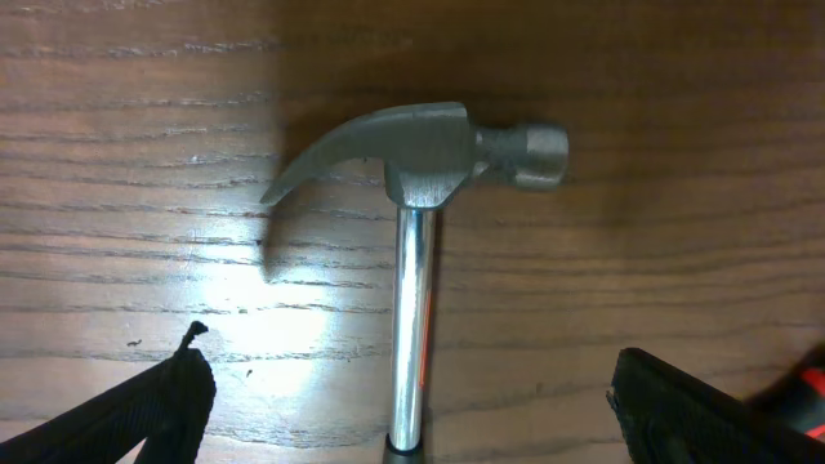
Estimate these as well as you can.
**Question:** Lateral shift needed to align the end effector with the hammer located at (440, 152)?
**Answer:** Right by 0.7 cm

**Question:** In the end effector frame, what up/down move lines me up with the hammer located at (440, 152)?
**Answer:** Up by 4.9 cm

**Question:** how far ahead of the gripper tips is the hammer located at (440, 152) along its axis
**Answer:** 1.7 cm

